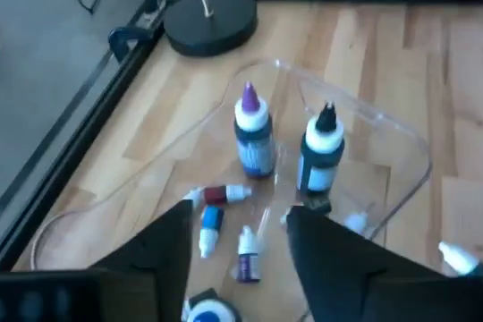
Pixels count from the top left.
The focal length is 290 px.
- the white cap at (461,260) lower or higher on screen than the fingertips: lower
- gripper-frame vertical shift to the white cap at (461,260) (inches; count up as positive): -3.8
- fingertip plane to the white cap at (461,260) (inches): 3.7
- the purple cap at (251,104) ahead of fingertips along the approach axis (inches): 5.7
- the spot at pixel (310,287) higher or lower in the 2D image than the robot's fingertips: lower
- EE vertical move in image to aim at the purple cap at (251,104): up
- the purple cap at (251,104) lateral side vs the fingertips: right
